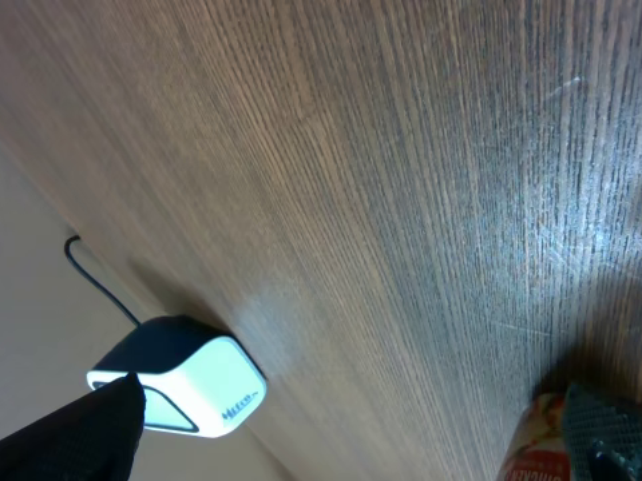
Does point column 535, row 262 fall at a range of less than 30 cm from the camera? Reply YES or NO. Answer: YES
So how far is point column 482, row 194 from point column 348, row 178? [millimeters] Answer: 46 mm
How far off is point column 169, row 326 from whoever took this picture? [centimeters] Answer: 38.0 cm
